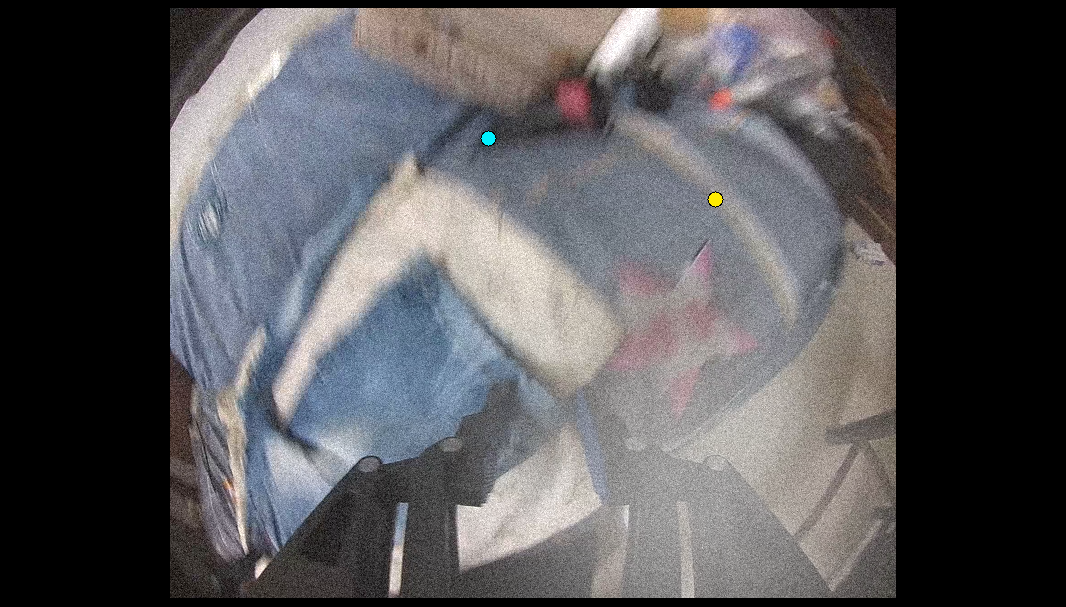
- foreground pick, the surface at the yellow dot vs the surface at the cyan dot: the surface at the yellow dot
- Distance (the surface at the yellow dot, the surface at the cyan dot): 11.5 inches
